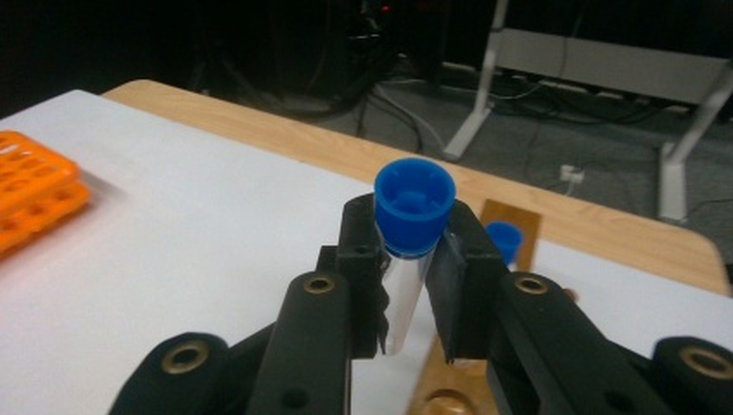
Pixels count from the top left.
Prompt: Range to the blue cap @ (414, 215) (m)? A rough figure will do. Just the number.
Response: 0.08

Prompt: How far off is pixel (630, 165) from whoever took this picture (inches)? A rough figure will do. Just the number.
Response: 57

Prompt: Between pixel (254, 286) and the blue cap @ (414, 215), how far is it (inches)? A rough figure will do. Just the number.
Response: 10

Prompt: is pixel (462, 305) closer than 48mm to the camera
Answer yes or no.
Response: no

